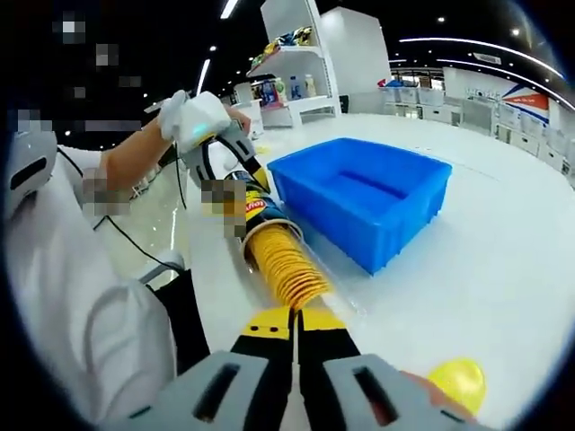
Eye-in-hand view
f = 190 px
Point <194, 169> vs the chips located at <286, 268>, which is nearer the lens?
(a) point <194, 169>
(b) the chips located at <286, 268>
b

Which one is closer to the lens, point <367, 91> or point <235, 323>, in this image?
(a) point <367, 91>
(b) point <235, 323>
b

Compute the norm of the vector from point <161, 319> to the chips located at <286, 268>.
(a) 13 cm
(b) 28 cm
b

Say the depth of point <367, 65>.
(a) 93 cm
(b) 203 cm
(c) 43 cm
b

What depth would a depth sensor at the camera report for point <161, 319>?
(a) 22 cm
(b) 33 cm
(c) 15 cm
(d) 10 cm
a

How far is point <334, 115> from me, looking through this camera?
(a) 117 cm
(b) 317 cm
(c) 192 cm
a

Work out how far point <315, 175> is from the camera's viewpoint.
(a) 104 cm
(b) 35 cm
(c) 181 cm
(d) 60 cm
b

